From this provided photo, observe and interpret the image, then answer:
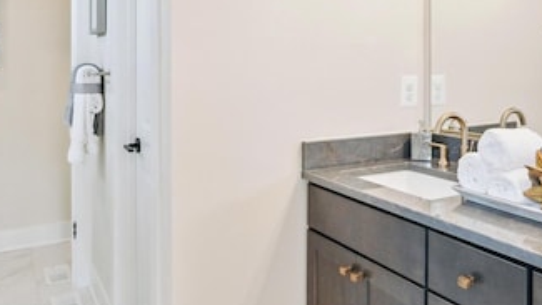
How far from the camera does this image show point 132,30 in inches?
98.1

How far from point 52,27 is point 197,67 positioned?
111 inches

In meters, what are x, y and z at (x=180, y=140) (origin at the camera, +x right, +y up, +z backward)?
(-0.26, 0.04, -1.64)

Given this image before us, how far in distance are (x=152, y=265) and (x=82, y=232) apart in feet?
5.71

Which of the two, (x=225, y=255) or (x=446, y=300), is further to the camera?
(x=225, y=255)

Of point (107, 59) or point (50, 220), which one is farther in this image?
point (50, 220)

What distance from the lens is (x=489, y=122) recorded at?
1.87m

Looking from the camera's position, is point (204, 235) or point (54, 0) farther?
point (54, 0)

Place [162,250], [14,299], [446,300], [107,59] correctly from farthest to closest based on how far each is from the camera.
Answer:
1. [14,299]
2. [107,59]
3. [162,250]
4. [446,300]

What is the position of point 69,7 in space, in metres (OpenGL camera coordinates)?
(-1.45, 1.07, -4.05)

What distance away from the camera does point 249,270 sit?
1781mm

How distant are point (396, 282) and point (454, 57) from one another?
1004 mm

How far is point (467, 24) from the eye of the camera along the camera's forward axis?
194cm

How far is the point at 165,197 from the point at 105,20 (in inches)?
54.8

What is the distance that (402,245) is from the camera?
4.44ft

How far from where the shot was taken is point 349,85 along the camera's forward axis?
6.16 feet

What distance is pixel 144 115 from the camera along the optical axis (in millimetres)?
2372

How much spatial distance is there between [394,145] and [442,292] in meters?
0.85

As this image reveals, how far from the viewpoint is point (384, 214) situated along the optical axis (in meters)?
1.41

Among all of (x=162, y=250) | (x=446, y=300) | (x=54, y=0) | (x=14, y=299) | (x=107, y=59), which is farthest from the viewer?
(x=54, y=0)

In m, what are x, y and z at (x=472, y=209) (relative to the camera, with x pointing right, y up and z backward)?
(0.52, -0.15, -1.29)

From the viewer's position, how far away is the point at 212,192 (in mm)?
1701

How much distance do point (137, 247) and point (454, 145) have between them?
1.56 m
